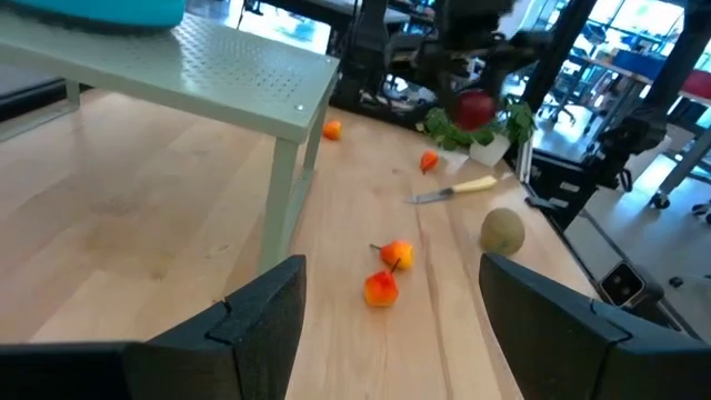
Which has the larger distance to the camera, pixel (x=494, y=316) or pixel (x=686, y=119)? Answer: pixel (x=686, y=119)
Which has the larger distance to the camera, pixel (x=111, y=278) or pixel (x=93, y=152)? Answer: pixel (x=93, y=152)
Which has the larger distance to the camera, pixel (x=87, y=242) or pixel (x=641, y=219)? Answer: pixel (x=641, y=219)
